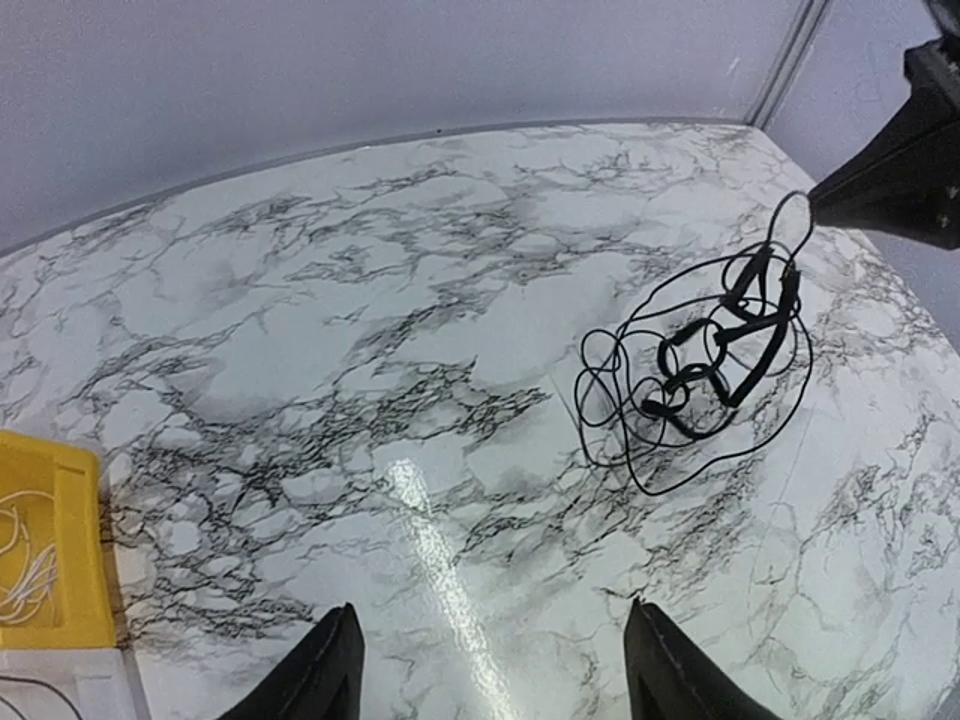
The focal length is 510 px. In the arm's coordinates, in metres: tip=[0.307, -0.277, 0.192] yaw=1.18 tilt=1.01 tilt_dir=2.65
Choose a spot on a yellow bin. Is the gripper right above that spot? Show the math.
Yellow bin: at (87, 603)
Spot straight below the gripper: (444, 651)
Error right in the picture ≈ -0.195 m
Error up in the picture ≈ -0.005 m (measured in the arm's xy plane; from this camera angle, the point appears above the landing spot)
Picture right, in the arm's axes = (cos(yaw), sin(yaw)) = (cos(1.18), sin(1.18)) = (0.381, 0.925)
Picture up, in the arm's axes = (-sin(yaw), cos(yaw)) = (-0.925, 0.381)
Move = error right × picture right + error up × picture up = -0.195 × (0.381, 0.925) + (-0.005) × (-0.925, 0.381) = (-0.070, -0.182) m
New position = tip + move = (0.307, -0.277) + (-0.070, -0.182) = (0.237, -0.459) m
Distance to move = √((-0.070)² + (-0.182)²) = 0.195 m
Lined up (within 0.02 m)? 0.195 ≥ 0.02, so no
